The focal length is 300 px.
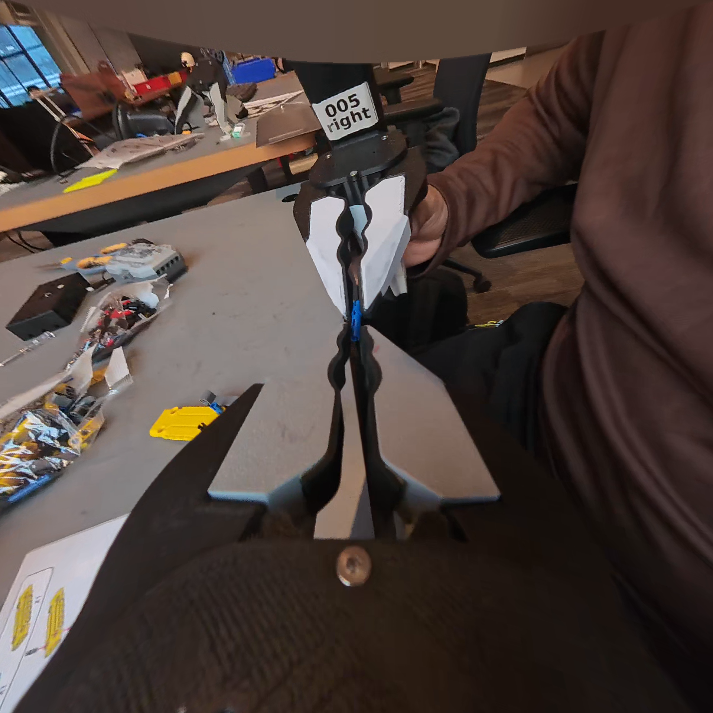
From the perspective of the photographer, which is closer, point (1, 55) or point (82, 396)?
point (82, 396)

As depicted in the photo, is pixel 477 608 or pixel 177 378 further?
pixel 177 378

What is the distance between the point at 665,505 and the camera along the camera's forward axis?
15.3cm

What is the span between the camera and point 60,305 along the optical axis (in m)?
0.378

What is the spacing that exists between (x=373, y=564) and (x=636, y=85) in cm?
28.8

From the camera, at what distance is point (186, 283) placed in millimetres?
395

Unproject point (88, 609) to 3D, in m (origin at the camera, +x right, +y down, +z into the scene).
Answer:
(-0.043, 0.041, 0.048)

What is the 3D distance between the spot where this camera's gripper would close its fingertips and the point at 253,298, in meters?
0.224

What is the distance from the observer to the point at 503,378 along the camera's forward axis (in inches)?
11.48

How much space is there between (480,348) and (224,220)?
477 millimetres

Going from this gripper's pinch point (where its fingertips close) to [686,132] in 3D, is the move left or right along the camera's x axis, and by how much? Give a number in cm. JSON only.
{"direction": "right", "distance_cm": 16.6}

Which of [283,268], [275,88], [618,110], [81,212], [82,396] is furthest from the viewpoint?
[275,88]

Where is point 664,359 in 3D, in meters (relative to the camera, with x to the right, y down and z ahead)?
(0.167, 0.002, 0.162)

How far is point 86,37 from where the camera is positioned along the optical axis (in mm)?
4870

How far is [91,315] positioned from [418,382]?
424 mm

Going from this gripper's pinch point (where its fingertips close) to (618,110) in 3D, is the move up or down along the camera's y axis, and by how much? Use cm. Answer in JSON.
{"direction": "up", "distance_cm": 14.0}

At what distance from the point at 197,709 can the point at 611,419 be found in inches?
8.90

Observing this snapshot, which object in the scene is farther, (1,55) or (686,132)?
(1,55)

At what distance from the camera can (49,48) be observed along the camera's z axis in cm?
485.7

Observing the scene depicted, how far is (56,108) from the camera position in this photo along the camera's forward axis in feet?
7.643

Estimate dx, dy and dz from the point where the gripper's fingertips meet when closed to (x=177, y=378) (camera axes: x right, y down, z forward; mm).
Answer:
(-162, 35, 119)

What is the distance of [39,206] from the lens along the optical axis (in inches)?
22.13

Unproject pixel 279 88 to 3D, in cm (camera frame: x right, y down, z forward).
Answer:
(-28.2, -97.5, 108.9)

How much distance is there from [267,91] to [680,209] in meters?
1.414

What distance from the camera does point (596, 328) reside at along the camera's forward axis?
0.684ft

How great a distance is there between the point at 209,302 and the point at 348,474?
27.4 centimetres

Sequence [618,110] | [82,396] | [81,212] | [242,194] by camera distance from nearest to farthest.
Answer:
1. [618,110]
2. [82,396]
3. [81,212]
4. [242,194]
